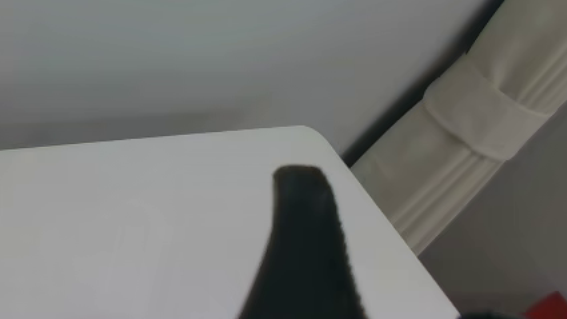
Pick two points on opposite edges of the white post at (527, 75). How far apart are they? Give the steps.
True size ≈ 14.8 cm
Opposite edges: (479, 33), (561, 105)
Size in pixels = √((561 − 479)² + (105 − 33)²) = 109 px
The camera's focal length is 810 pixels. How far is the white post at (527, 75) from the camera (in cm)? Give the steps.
Distance = focal length × true size / size in pixels = 810 × 14.8 / 109 = 110.0 cm
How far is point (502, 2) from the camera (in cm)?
115.7
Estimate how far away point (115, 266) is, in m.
0.62
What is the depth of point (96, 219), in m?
0.65
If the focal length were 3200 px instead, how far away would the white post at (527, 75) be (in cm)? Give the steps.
Distance = focal length × true size / size in pixels = 3200 × 14.8 / 109 = 434.5 cm
